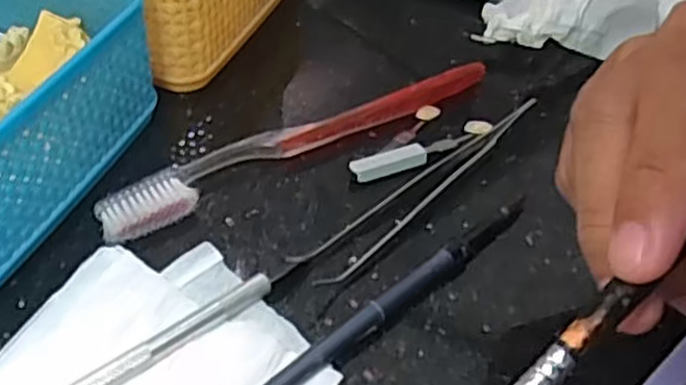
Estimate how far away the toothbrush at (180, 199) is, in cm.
32.5
